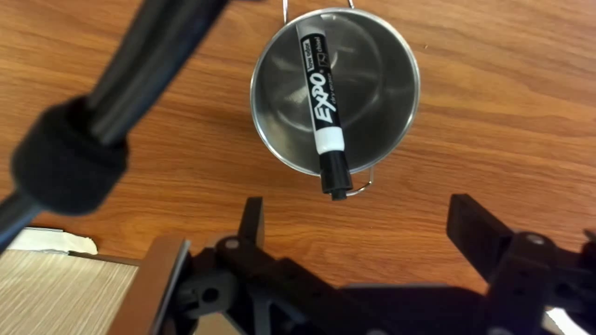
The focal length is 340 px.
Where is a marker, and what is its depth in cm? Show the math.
Position in the image: (336, 178)
Endpoints: (310, 110), (337, 106)
Apparent span = √((337 − 310)² + (110 − 106)²) = 27 px
Actual span ≈ 1.6 cm
Depth = focal length × actual span ÷ apparent span = 340 × 1.6 ÷ 27 = 20.1 cm
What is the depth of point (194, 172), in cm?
28.9
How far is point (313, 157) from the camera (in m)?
0.23
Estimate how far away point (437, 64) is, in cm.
25.5
